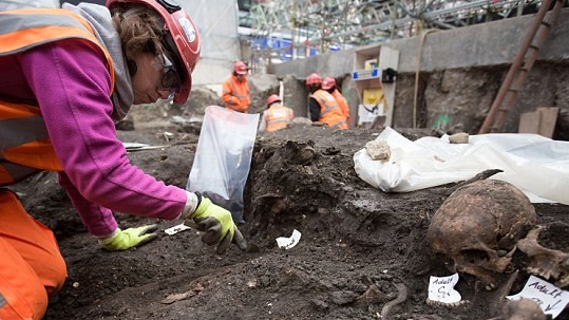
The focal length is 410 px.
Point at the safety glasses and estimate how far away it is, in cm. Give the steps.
Pixel: (169, 77)
Edge pixels: (163, 52), (173, 97)
Size in the image = √((173 − 163)² + (97 − 52)²) = 46 px
True size ≈ 9.9 cm
Depth = focal length × true size / size in the image = 410 × 9.9 / 46 = 88.2 cm
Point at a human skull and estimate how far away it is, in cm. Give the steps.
Pixel: (481, 227)
Edge pixels: (446, 257), (523, 193)
Size in the image = √((523 − 446)² + (257 − 193)²) = 100 px
True size ≈ 17.9 cm
Depth = focal length × true size / size in the image = 410 × 17.9 / 100 = 73.4 cm
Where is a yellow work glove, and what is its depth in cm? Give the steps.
Pixel: (129, 238)
Edge pixels: (100, 244), (156, 229)
Size in the image = √((156 − 100)² + (244 − 229)²) = 58 px
True size ≈ 18.4 cm
Depth = focal length × true size / size in the image = 410 × 18.4 / 58 = 130.1 cm
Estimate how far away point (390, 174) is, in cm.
106.0
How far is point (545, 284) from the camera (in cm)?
66.8
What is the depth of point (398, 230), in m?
0.928
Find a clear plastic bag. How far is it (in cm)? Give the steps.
Pixel: (224, 157)
Edge pixels: (220, 205), (228, 109)
Size in the image = √((228 − 220)² + (205 − 109)²) = 96 px
True size ≈ 34.7 cm
Depth = focal length × true size / size in the image = 410 × 34.7 / 96 = 148.2 cm
